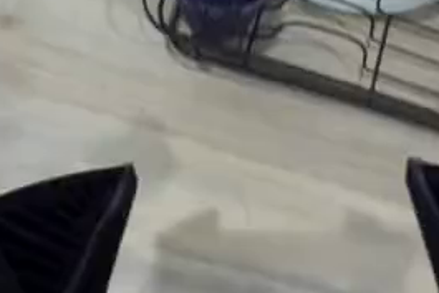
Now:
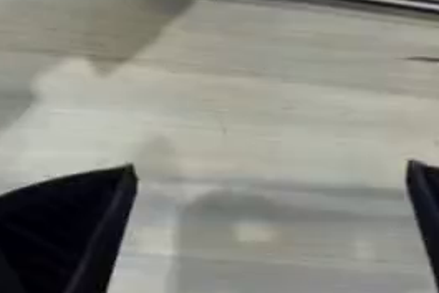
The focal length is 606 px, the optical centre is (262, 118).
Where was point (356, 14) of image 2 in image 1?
[396, 126]
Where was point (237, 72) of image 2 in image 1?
[272, 162]
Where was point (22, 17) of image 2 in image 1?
[76, 71]
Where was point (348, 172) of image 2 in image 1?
[362, 282]
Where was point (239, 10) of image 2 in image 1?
[284, 103]
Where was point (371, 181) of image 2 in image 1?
out of view
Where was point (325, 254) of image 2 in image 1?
out of view
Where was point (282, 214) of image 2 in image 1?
out of view
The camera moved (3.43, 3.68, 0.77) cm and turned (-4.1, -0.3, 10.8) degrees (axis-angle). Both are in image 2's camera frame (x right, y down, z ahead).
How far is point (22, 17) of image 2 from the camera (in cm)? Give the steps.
Match in image 1: (76, 71)
Lens distortion: small
Without the rotation = (76, 71) rotated by (4.1, 0.3, -10.8) degrees = (69, 63)
Shift in x = 69 - 22 = 47 px
Pixels from centre = 69 - 262 = -193 px
Depth = (focal length * move right - pixels from centre * move ahead) / shift = (606 * 3.43 - (-193) * 0.77) / 47 = (2078.58 - (-148.61)) / 47 = 2227.19 / 47 = 47.4 cm
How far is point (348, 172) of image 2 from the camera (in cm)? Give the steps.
Match in image 1: (362, 282)
Lens distortion: small
Without the rotation = (362, 282) rotated by (4.1, 0.3, -10.8) degrees = (388, 215)
Shift in y = 215 - 172 = 43 px
Pixels from centre = 215 - 118 = 97 px
Depth = (focal length * move down - pixels from centre * move ahead) / shift = (606 * 3.68 - 97 * 0.77) / 43 = (2230.08 - 74.69) / 43 = 2155.39 / 43 = 50.1 cm
